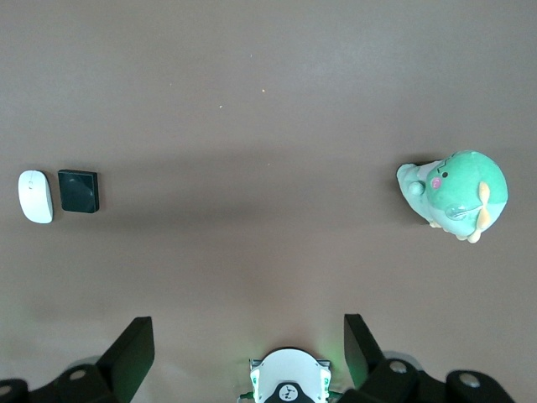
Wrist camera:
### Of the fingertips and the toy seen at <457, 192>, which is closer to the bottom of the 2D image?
the fingertips

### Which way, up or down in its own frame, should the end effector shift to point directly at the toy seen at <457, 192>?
up

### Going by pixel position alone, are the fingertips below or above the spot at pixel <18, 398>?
above

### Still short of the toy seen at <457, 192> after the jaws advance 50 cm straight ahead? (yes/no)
no

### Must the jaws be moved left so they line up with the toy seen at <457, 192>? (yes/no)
no

